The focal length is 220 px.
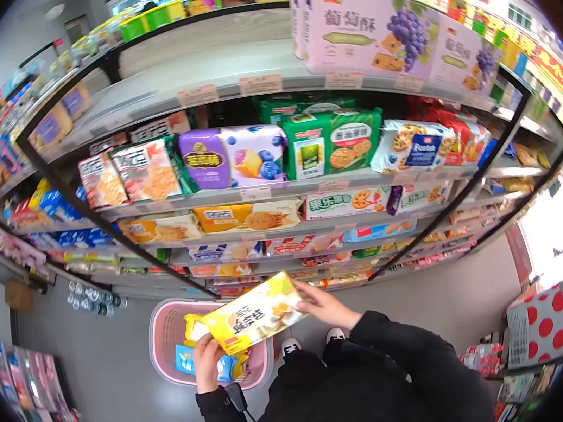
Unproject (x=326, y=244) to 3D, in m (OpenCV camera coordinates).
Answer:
(0.136, 0.102, 0.641)

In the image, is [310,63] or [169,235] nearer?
[310,63]

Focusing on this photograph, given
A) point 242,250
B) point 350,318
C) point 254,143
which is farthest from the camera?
point 242,250

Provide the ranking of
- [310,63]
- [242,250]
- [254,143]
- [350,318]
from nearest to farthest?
1. [310,63]
2. [254,143]
3. [350,318]
4. [242,250]

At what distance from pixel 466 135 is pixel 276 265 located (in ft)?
2.519

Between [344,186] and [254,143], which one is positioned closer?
[254,143]

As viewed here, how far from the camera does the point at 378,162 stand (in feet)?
1.197

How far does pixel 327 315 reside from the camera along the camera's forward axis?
365 millimetres

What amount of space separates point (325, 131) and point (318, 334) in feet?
4.016

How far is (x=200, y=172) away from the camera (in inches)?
13.59

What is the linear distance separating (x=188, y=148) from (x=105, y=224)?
13.20 inches

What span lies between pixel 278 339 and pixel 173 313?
74.1 centimetres

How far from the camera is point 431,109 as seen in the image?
346 mm

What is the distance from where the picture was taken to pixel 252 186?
35.4 cm

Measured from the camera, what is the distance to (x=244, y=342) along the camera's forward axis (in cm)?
40.2

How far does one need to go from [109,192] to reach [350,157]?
0.459m

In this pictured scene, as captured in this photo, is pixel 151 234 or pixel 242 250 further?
pixel 242 250

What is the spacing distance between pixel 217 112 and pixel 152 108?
22.3 centimetres

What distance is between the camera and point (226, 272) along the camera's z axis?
2.573 ft

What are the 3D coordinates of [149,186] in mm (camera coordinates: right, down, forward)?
(-232, -42, 328)

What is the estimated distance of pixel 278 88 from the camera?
25.6 cm

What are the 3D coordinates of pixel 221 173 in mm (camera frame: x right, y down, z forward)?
(-98, -61, 342)

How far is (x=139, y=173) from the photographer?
1.012 ft
